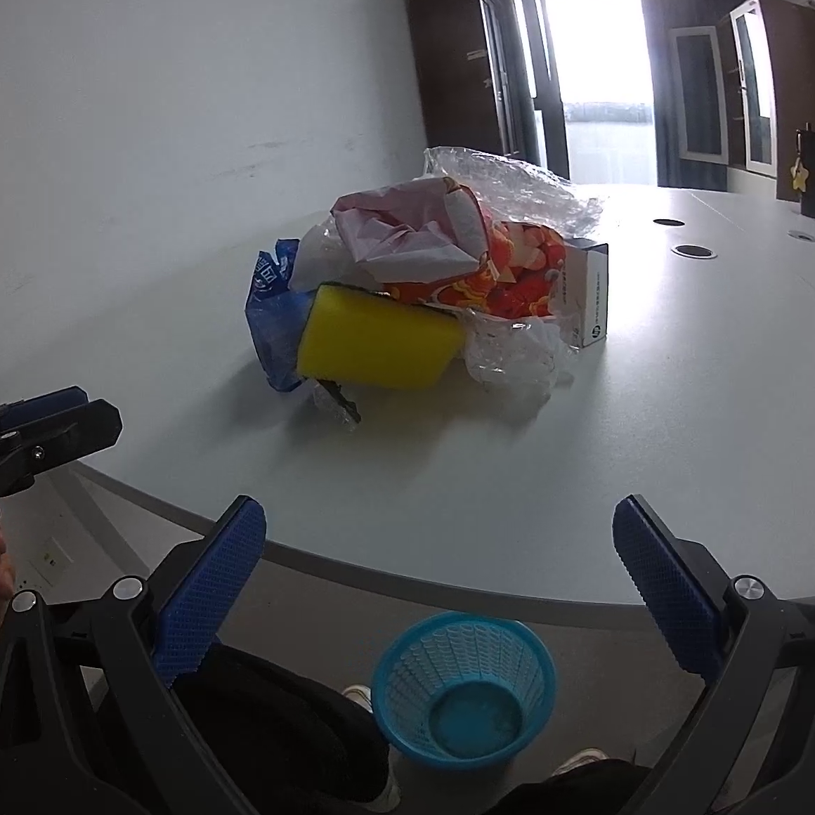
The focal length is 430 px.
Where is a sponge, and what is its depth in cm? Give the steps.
Location: (357, 337)
Edge pixels: (305, 327), (453, 358)
Apparent size = sqrt((453 - 305)**2 + (358 - 327)**2) = 151 px
True size ~ 9.1 cm
Distance from the camera = focal length * true size / apparent size = 430 * 9.1 / 151 = 25.9 cm
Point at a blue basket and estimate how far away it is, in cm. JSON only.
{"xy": [463, 689], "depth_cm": 68.9}
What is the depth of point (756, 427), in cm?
20.4
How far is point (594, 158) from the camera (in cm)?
303.4
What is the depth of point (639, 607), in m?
0.137
